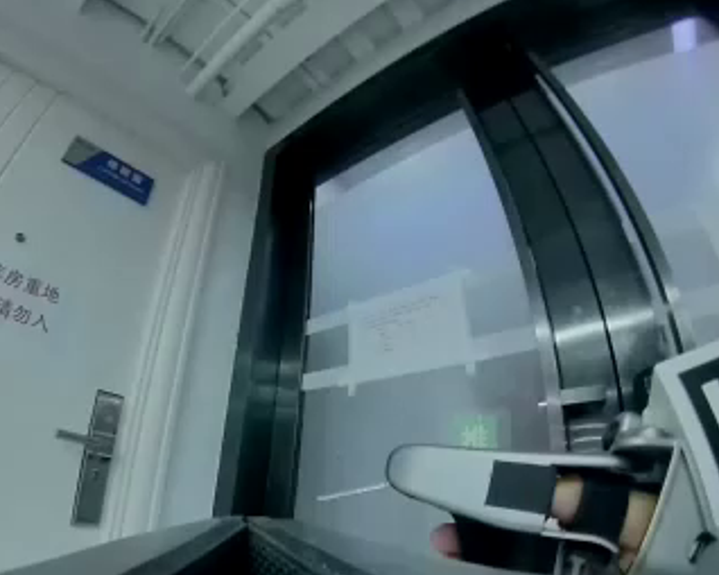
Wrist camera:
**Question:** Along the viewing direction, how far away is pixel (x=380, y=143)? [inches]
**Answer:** 57.2

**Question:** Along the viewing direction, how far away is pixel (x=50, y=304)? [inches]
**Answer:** 22.7

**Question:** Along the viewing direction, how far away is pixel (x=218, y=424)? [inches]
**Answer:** 35.1

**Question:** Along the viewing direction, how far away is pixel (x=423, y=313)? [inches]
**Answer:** 38.4

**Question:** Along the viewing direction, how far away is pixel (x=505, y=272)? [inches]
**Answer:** 36.9

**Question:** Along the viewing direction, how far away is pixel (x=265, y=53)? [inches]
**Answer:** 55.6

